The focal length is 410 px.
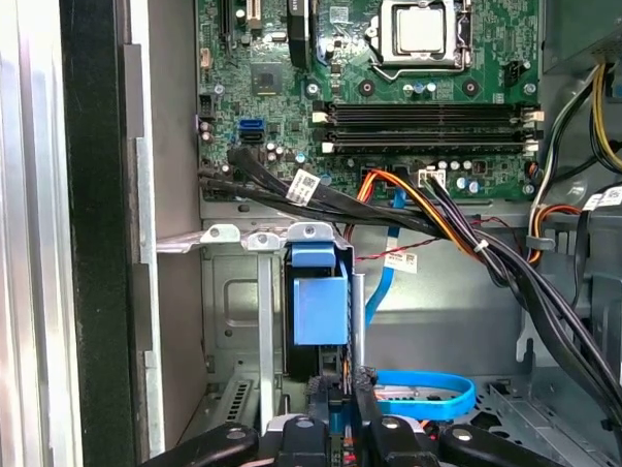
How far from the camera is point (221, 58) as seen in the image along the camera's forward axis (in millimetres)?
286

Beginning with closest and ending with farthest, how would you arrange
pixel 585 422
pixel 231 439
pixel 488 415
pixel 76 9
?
pixel 231 439 → pixel 76 9 → pixel 585 422 → pixel 488 415

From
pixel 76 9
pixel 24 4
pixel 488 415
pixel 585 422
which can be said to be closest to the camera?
pixel 76 9

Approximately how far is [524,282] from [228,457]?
0.193 m

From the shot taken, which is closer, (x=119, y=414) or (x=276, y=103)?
(x=119, y=414)

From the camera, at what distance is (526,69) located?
11.29 inches

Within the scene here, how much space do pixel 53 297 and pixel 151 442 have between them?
222 millimetres

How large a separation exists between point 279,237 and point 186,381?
0.145m

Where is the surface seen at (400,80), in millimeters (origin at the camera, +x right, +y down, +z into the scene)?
(64, -109, 289)

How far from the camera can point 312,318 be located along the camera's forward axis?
0.503 feet

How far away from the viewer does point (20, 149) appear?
309mm

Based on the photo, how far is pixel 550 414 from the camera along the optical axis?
0.921 feet

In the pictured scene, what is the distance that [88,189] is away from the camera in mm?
136

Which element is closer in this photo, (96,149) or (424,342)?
(96,149)

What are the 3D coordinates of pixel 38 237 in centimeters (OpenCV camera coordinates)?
(-21.0, 0.3, 31.4)

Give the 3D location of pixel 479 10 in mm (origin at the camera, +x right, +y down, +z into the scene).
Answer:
(119, -158, 288)

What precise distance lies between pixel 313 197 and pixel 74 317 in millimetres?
130

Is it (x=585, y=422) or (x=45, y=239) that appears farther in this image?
(x=45, y=239)

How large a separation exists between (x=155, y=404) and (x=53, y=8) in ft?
1.009

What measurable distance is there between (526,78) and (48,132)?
35.6 cm

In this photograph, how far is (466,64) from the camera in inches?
11.33

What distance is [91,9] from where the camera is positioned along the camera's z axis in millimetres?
133

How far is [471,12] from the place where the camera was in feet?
0.940
